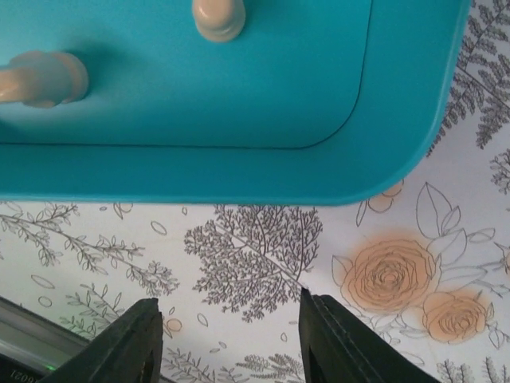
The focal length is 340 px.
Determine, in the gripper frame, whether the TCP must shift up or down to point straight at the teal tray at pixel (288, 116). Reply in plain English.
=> You'd move up.
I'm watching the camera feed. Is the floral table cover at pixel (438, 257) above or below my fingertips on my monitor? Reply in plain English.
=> In the picture, the floral table cover at pixel (438, 257) is above the fingertips.
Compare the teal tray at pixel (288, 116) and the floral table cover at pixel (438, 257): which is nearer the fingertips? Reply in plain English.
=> The teal tray.
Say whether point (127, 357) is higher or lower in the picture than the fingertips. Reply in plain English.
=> In the picture, point (127, 357) appears lower than the fingertips.
